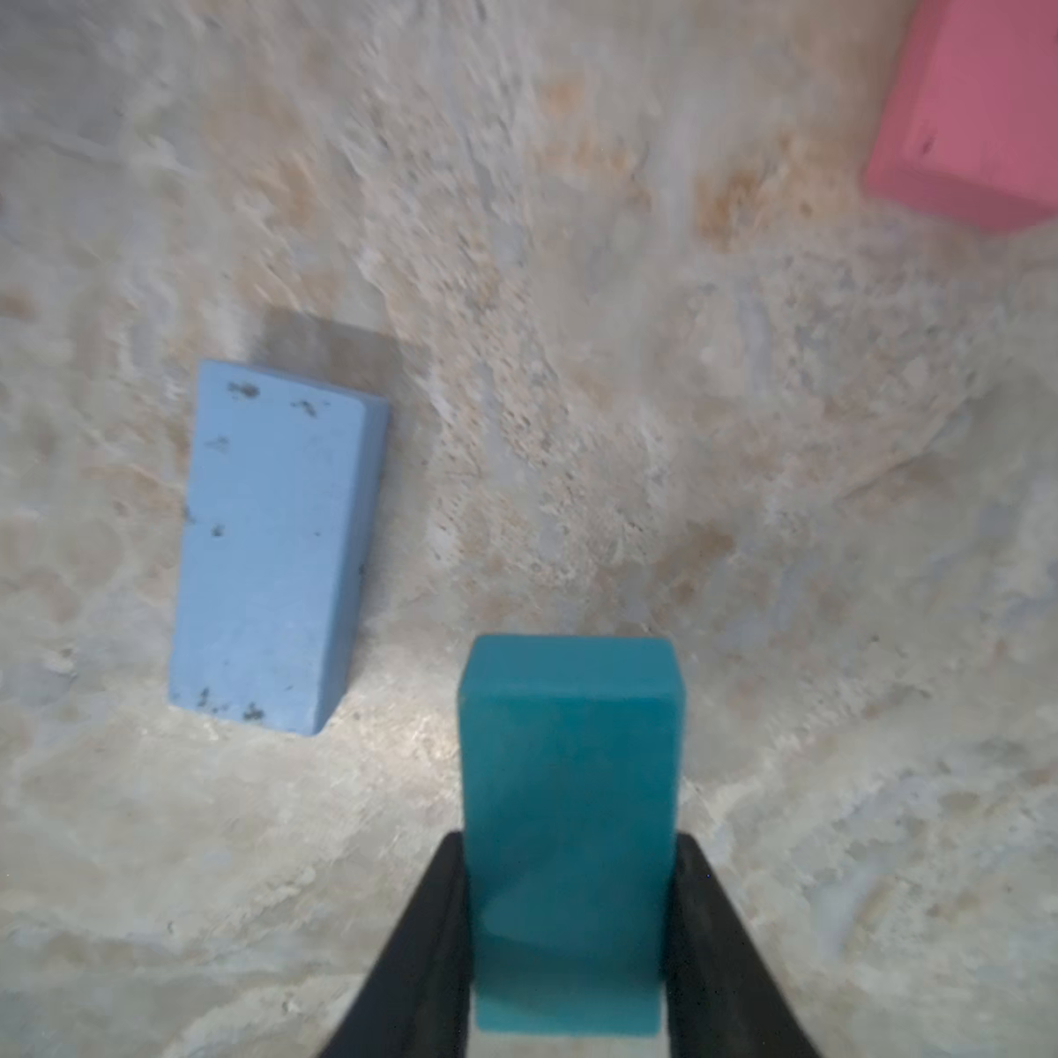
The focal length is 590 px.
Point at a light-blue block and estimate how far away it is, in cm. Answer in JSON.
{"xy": [274, 549], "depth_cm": 10.0}
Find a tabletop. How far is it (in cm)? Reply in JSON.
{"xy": [957, 642], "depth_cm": 12.0}
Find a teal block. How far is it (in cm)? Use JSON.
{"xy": [571, 733], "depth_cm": 7.6}
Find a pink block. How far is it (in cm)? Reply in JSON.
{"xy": [994, 111], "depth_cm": 8.8}
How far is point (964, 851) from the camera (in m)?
0.13
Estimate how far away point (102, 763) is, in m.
0.12
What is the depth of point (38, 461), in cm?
11.1
